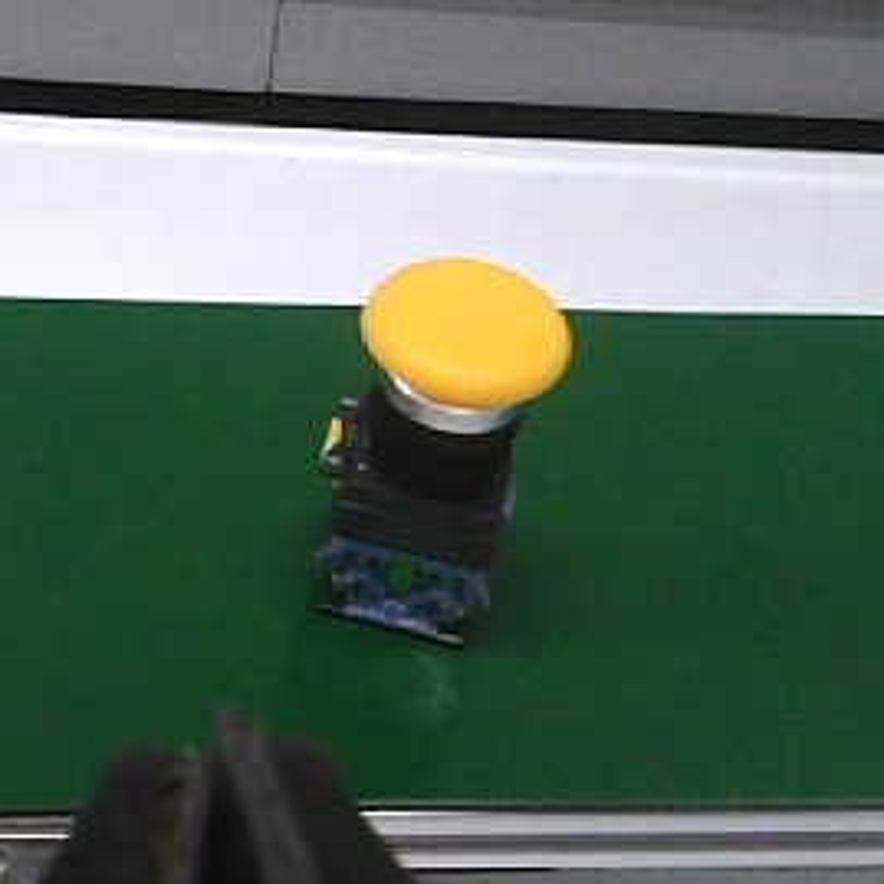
Looking at the yellow button at (468, 330), how wide is it?
(a) 0.4 cm
(b) 0.8 cm
(c) 1.7 cm
(d) 3.8 cm
(d)
Tell me the distance between the camera and the yellow button at (468, 330).
(a) 82.8 cm
(b) 58.6 cm
(c) 41.4 cm
(d) 29.3 cm
(d)
